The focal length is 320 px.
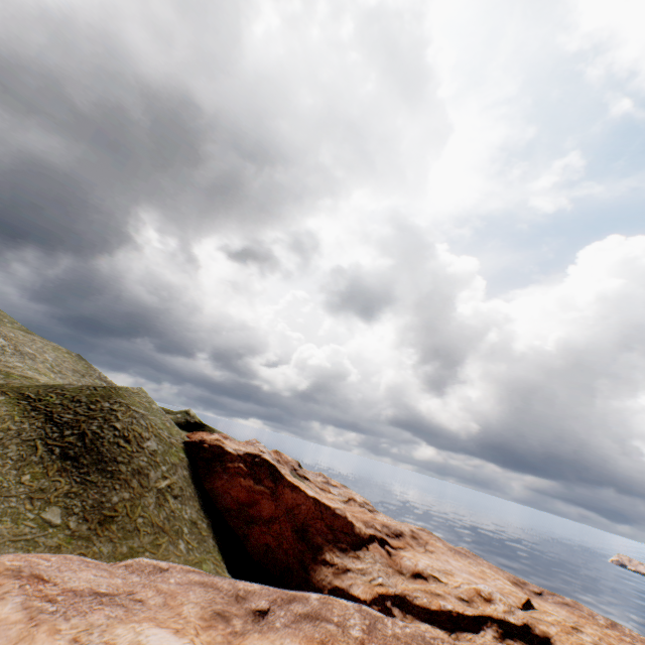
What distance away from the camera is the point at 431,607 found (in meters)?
30.9

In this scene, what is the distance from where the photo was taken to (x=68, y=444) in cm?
2750

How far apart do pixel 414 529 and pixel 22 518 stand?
157 ft

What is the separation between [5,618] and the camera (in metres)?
13.9

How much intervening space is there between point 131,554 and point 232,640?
9760 mm

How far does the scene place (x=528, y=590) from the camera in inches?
1912

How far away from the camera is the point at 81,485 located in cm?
2517

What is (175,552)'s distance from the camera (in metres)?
25.4

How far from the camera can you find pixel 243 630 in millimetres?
18984

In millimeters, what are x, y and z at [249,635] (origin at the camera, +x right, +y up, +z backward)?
(-4248, -18193, -18750)

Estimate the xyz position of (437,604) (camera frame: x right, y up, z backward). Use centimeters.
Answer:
(1114, -2719, -3112)

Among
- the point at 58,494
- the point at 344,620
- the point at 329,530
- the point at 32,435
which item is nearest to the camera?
the point at 344,620

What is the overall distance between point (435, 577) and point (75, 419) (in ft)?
140

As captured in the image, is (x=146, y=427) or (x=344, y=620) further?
(x=146, y=427)

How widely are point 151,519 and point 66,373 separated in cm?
4276

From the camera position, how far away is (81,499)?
24.2 metres

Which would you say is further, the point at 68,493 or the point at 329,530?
the point at 329,530

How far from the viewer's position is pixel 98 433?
29.9 meters

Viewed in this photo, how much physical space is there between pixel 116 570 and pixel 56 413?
17769mm

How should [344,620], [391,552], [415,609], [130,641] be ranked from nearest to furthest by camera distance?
1. [130,641]
2. [344,620]
3. [415,609]
4. [391,552]

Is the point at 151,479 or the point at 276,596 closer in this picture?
the point at 276,596

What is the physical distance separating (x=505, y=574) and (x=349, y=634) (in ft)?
145

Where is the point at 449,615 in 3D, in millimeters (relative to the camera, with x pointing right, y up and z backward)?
(12039, -27646, -30453)
